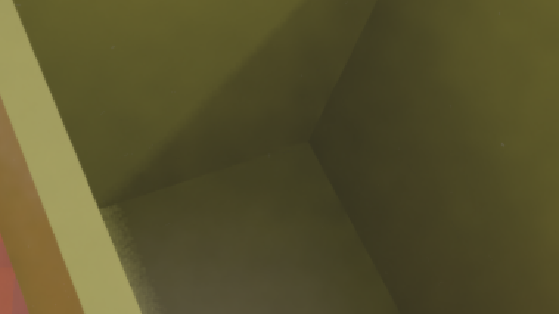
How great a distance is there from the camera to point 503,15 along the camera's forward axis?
32.6cm

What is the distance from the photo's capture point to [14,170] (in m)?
0.266

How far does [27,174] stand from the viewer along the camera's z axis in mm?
234

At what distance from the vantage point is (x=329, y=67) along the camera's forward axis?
43.6cm

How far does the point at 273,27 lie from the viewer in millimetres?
376

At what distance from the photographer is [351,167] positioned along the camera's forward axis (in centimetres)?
46.9

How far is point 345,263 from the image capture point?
18.72 inches

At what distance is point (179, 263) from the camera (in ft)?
1.489
